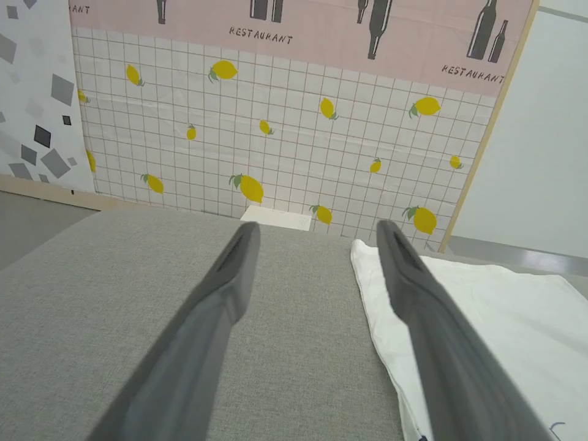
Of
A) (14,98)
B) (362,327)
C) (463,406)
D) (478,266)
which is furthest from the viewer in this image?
(14,98)

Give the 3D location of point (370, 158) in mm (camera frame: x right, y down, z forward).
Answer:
(240, -195, 925)

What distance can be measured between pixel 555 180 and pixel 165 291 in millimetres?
1319

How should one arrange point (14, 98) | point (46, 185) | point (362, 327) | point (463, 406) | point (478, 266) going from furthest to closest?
point (46, 185) > point (14, 98) > point (478, 266) > point (362, 327) > point (463, 406)

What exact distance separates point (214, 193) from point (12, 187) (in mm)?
858

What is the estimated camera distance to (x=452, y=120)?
0.839 meters

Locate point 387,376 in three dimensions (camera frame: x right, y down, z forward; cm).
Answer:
(8.8, 14.7, 28.0)

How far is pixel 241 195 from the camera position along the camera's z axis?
1054mm

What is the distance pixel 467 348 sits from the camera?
6.4 cm

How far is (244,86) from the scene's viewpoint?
875mm

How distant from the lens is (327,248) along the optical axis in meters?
0.471

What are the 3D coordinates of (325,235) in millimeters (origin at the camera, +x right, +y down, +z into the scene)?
(55, 25, 514)

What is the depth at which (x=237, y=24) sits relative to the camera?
31.50 inches

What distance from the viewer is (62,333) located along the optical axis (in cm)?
29.0

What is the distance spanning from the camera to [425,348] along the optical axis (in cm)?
7.2

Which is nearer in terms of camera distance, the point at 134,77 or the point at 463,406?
the point at 463,406

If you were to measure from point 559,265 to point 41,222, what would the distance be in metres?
2.033

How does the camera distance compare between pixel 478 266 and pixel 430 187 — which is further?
pixel 430 187

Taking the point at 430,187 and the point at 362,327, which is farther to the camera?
the point at 430,187

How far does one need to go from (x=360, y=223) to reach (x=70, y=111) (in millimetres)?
1046

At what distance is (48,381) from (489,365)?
0.324 m

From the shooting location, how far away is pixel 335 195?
100.0cm

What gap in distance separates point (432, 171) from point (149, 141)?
3.038ft
